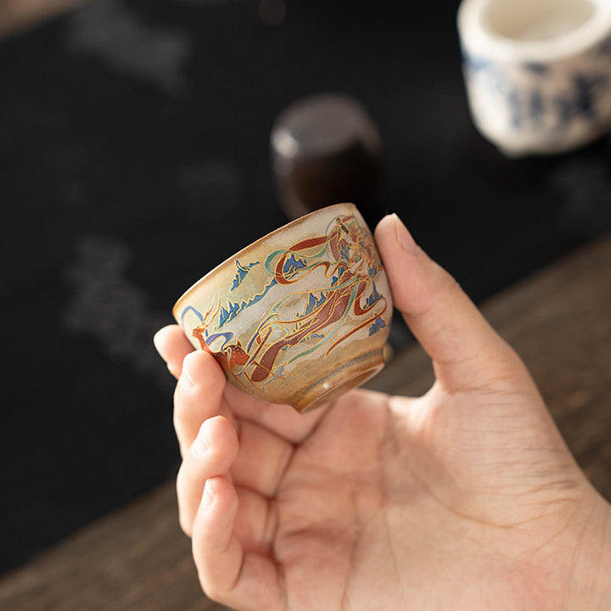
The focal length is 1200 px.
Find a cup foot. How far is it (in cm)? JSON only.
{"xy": [339, 382], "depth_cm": 37.6}
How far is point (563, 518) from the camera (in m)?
0.383
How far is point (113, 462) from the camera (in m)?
0.488
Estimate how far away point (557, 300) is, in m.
0.503
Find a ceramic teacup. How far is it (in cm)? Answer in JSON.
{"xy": [295, 311], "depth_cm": 35.3}
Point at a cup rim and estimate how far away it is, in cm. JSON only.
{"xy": [254, 244], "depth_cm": 34.3}
